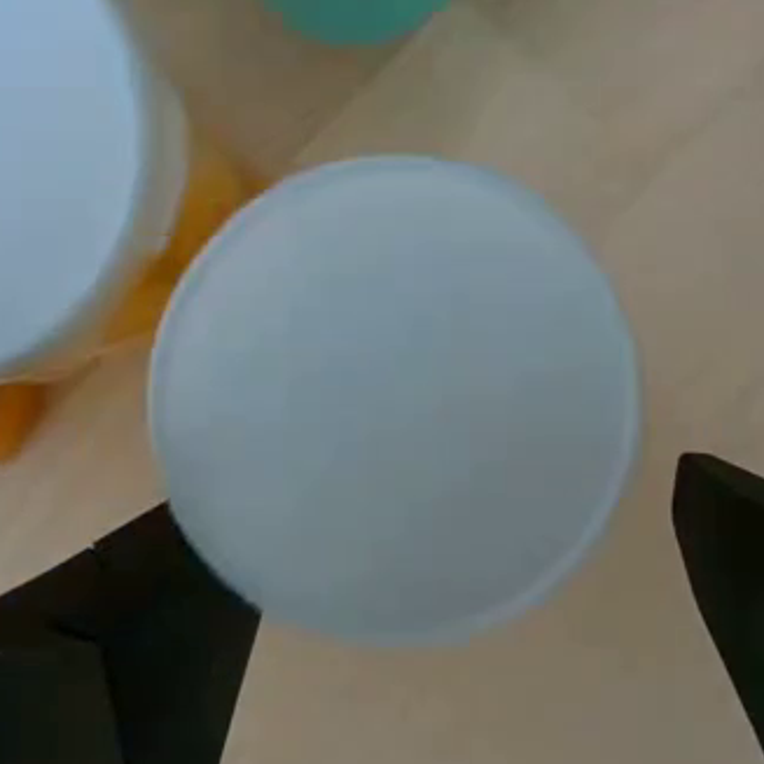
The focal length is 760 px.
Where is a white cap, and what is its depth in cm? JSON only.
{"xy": [391, 396], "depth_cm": 6.9}
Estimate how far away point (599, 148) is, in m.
0.138
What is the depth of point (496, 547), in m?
0.070
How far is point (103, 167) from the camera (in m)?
0.070
